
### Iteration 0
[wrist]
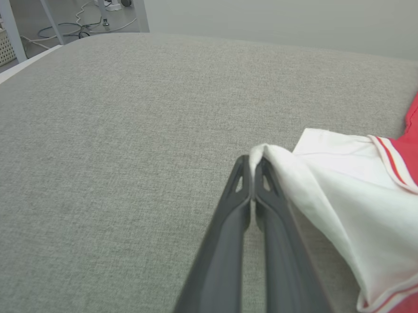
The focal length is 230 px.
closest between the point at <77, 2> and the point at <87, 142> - the point at <87, 142>
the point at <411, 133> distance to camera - 19.0 centimeters

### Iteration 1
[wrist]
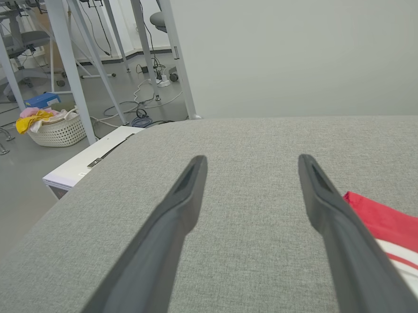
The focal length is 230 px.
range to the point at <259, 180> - 27.9 centimeters
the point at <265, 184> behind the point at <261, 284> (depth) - 8.3 centimeters
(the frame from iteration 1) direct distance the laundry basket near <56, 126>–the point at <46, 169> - 21.9 centimeters
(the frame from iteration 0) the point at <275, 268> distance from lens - 6.0 centimeters
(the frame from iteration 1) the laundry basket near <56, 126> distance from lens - 125.8 centimeters
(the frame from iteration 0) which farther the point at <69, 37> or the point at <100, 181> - the point at <69, 37>
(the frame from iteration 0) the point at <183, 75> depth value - 28.0 centimeters
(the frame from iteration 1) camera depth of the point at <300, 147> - 31.6 centimeters
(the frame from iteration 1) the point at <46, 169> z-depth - 122.9 centimeters
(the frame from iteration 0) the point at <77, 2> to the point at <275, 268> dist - 236.3 centimeters
